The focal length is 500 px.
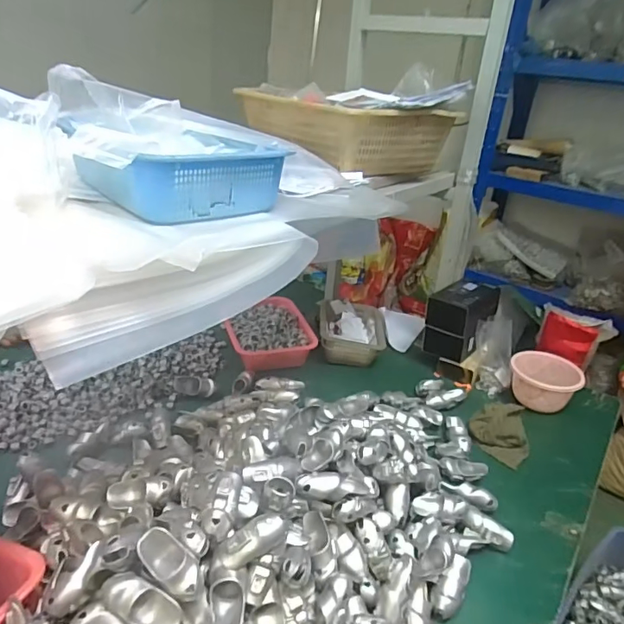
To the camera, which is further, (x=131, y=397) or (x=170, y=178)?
(x=131, y=397)

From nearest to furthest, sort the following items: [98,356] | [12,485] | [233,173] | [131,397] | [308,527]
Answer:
[98,356] → [233,173] → [308,527] → [12,485] → [131,397]

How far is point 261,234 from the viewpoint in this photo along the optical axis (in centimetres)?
50.6

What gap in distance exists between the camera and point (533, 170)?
203.0 centimetres

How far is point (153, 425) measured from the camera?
0.914 m

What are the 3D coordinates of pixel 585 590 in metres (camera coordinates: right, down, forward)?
(0.701, 0.714, 1.276)

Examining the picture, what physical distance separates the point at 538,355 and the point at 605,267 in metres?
1.001

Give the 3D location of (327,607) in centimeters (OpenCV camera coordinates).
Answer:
(1.8, 35.2, 59.4)

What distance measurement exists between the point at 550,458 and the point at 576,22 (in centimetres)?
170.2

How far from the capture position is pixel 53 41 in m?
1.865

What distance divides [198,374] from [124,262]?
693 mm

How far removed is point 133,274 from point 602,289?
1.977m

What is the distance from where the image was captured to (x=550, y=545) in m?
0.771

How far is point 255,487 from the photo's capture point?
2.151ft

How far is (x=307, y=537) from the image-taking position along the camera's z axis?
2.120 ft

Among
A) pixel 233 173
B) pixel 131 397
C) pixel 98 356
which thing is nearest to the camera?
pixel 98 356

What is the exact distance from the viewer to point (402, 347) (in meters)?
1.288

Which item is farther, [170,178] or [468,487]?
[468,487]

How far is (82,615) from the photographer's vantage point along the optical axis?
1.788 ft

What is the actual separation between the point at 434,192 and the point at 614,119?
1323 mm

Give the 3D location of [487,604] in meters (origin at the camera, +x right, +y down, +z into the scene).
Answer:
(0.238, 0.398, 0.677)

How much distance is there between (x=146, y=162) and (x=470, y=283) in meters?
0.909
